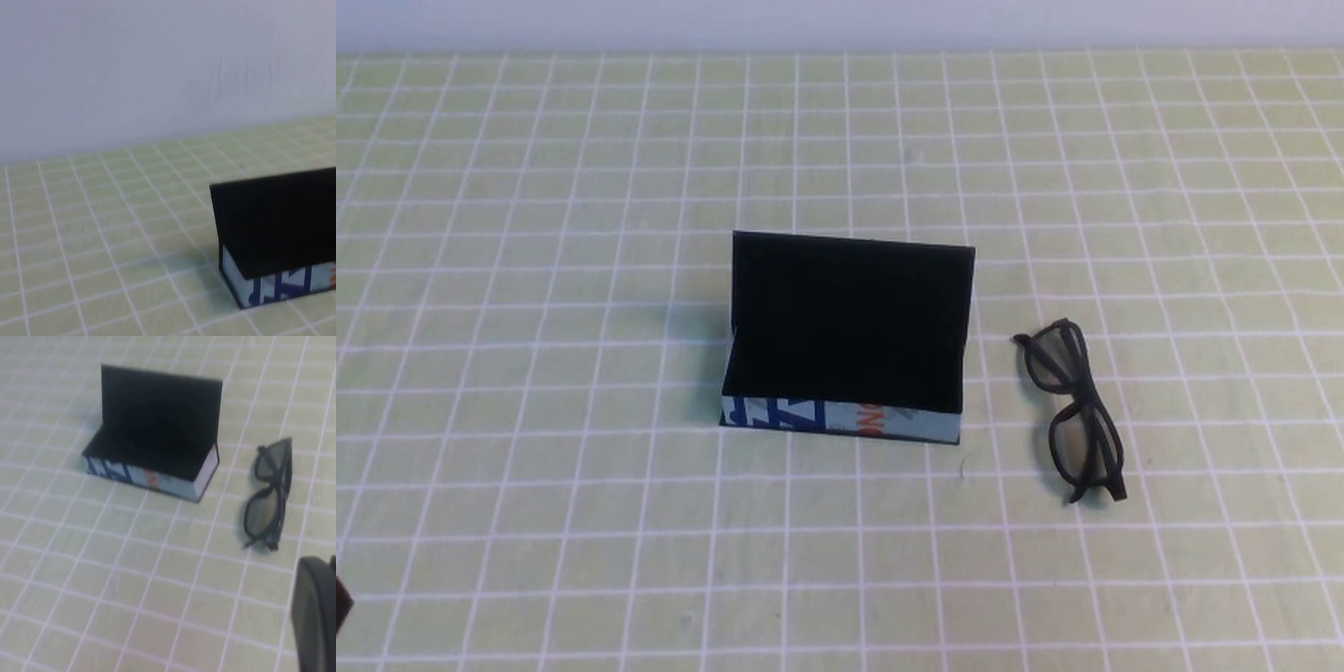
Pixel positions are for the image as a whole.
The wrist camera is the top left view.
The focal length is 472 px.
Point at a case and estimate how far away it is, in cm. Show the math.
Position in the image: (286, 218)
Edge pixels: (279, 174), (296, 297)
Size in the image = sqrt((296 - 279)^2 + (297 - 174)^2) = 124 px
True size: about 13.0 cm
Depth = focal length * true size / size in the image = 472 * 13.0 / 124 = 49.5 cm
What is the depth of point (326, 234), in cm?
51.0
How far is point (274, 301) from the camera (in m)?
0.47
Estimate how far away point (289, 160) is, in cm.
76.7
